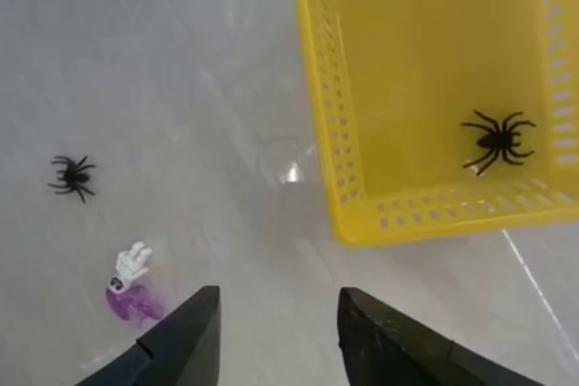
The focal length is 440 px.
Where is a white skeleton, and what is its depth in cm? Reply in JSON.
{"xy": [131, 269], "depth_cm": 26.3}
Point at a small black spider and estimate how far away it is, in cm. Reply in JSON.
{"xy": [496, 140], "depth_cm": 20.5}
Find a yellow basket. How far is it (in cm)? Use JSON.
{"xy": [416, 62], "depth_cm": 21.1}
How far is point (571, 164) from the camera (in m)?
0.186
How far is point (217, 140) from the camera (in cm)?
24.6
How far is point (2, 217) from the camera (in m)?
0.293
